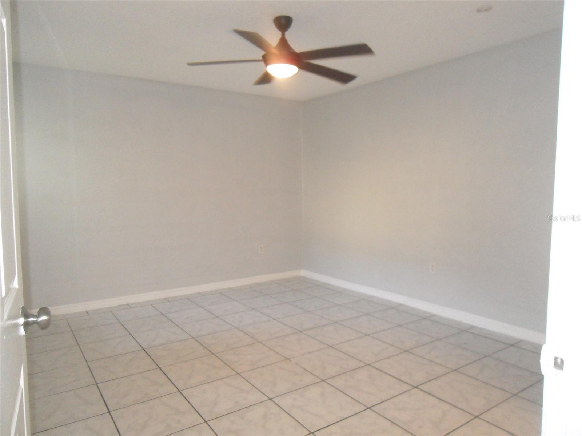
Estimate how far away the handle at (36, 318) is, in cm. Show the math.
Edges: (21, 316), (51, 316)
Actual span ≈ 7.4 cm
Apparent span = 51 − 21 = 30 px
Focal length ≈ 400 px
Distance = focal length × actual span ÷ apparent span = 400 × 7.4 ÷ 30 = 98.7 cm
